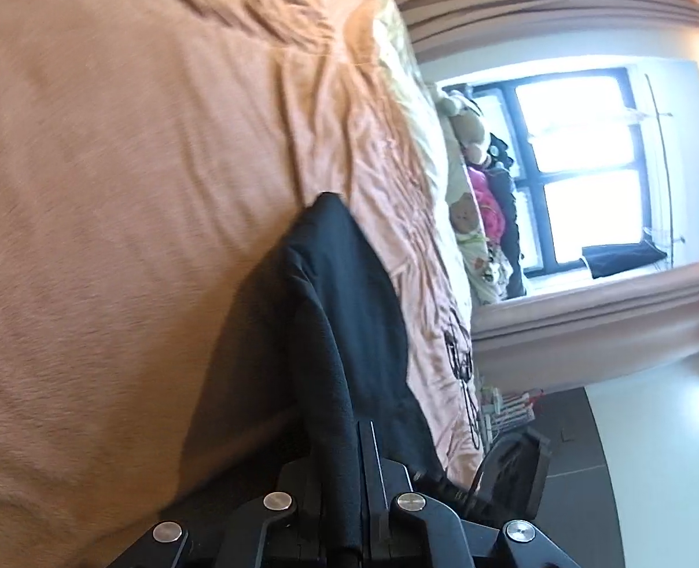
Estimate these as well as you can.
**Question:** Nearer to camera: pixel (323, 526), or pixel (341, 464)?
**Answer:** pixel (323, 526)

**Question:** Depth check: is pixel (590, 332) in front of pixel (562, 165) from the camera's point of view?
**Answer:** yes

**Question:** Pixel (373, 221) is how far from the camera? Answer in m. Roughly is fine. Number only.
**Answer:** 0.5

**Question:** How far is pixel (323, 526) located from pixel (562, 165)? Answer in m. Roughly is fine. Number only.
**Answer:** 2.8

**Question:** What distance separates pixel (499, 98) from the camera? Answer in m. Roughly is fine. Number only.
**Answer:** 2.1

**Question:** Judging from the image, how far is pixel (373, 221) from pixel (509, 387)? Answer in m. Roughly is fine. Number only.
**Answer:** 1.8

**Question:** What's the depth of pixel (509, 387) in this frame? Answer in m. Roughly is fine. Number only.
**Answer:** 1.9

